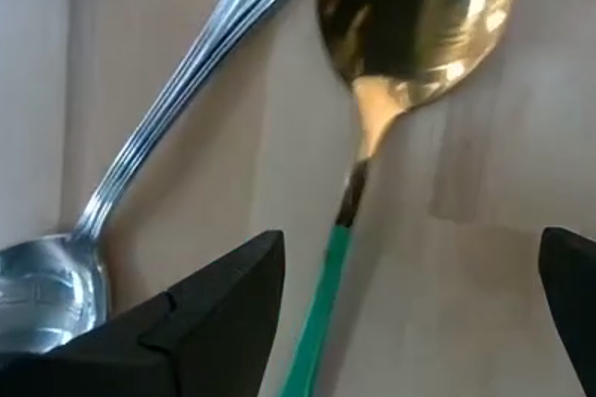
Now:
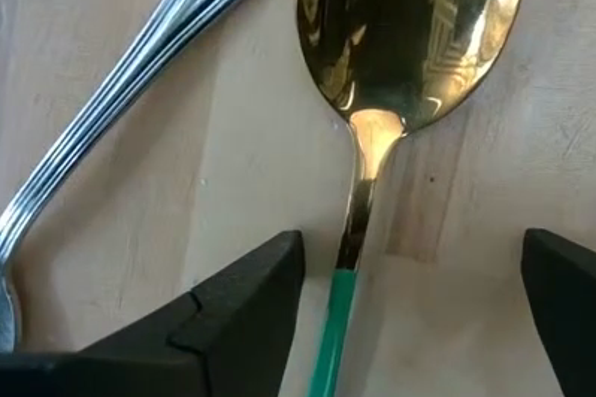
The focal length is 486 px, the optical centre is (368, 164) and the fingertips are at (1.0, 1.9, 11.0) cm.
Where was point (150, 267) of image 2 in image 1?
[217, 237]
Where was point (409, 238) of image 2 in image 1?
[450, 197]
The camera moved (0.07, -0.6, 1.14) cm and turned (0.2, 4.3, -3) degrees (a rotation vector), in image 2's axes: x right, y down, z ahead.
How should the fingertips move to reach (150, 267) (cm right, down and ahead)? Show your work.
Match in image 1: (217, 237)
Lens distortion: small
With the camera's turn undone = (217, 237) rotated by (-0.2, -4.3, 3) degrees = (172, 232)
Shift in y = 232 − 267 = -35 px
Pixels from centre = 232 − 164 = 68 px
Depth = (focal length × move down − pixels from centre × move ahead) ÷ shift = (486 × (-0.6) − 68 × 1.14) ÷ (-35) = (-291.6 − 77.52) ÷ (-35) = -369.12 ÷ (-35) = 10.5 cm
Right of the camera = (x − centre x) × depth ÷ focal length = (150 − 368) × 10.5 ÷ 486 = -4.7 cm
Down from the camera = (y − centre y) × depth ÷ focal length = (267 − 164) × 10.5 ÷ 486 = 2.2 cm
From the fingertips = (right, down, depth) − fingertips = (-4.7, 2.2, 10.5) − (1.0, 1.9, 11.0) = (-5.7, 0.3, -0.5) cm
Between the fingers? no
